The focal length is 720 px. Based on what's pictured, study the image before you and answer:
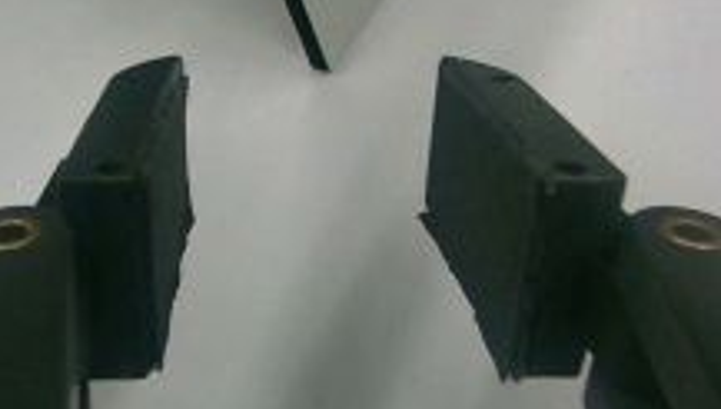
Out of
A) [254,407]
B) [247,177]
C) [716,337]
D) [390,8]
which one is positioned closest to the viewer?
[716,337]

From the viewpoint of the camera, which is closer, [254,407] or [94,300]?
[94,300]

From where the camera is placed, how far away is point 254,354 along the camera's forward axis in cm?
13.9

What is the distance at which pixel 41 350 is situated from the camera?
0.191ft

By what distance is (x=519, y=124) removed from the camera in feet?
0.29

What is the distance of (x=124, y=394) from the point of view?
0.14 metres

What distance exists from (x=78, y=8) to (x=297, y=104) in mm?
68

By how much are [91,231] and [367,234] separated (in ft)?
0.26

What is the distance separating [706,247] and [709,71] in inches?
4.05

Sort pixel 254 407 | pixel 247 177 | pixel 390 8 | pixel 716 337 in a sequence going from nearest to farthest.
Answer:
1. pixel 716 337
2. pixel 254 407
3. pixel 247 177
4. pixel 390 8

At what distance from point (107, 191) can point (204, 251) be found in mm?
75

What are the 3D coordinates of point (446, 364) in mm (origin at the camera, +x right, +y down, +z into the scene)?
(15, 29, 138)

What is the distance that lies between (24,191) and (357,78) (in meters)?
0.08

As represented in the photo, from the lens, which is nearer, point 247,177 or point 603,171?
point 603,171

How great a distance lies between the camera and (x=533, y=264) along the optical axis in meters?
0.08

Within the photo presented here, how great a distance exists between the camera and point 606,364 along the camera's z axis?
8.1 cm

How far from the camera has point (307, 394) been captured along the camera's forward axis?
13.6 centimetres

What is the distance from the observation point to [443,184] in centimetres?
10.4

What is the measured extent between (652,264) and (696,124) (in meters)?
0.10

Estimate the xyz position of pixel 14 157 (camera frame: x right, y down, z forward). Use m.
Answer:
(-0.080, -0.011, 0.159)

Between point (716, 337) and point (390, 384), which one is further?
point (390, 384)

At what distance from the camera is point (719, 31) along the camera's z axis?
0.17m

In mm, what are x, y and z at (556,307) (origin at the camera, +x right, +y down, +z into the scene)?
(22, 11, 86)
